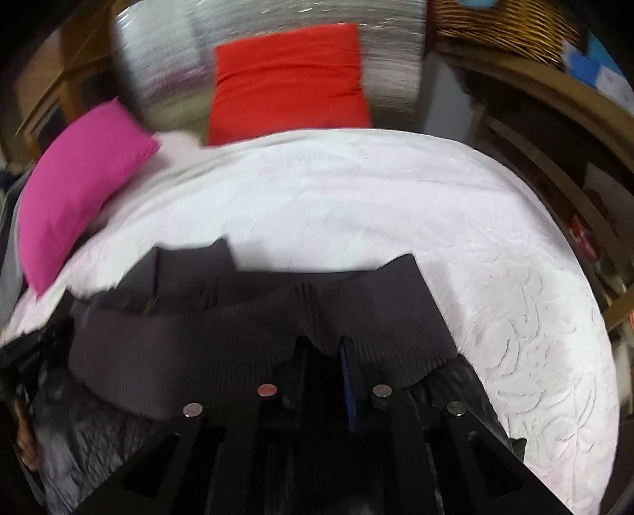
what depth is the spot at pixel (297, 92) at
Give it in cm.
Approximately 40.7 cm.
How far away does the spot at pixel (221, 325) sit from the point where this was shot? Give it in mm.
The depth is 149 mm.
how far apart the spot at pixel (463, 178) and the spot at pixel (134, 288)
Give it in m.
My estimate is 0.420 m.
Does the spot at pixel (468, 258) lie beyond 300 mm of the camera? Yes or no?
No.
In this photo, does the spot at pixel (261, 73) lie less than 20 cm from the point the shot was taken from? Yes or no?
No.
